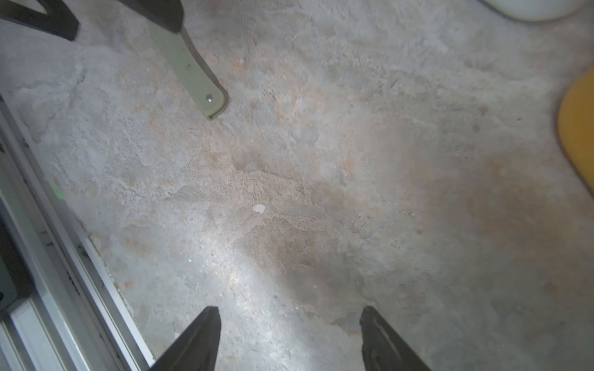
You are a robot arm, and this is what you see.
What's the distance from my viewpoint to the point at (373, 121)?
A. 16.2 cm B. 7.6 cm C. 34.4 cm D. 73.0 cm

A.

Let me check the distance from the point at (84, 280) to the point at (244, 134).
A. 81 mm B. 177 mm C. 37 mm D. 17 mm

B.

